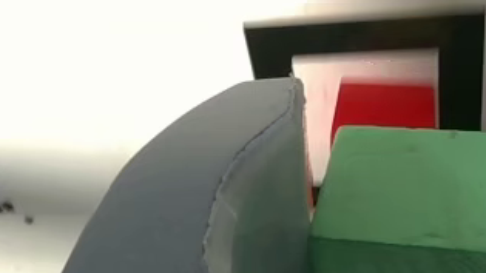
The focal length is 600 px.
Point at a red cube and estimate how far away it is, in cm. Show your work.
Pixel: (384, 102)
Opposite edges: (335, 112), (435, 112)
Size in the image = 435 - 335 = 100 px
Actual size ~ 4.0 cm
Distance = focal length * actual size / size in the image = 600 * 4.0 / 100 = 24.0 cm
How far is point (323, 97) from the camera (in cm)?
26.7
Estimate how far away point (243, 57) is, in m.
0.261
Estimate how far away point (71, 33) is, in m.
0.266
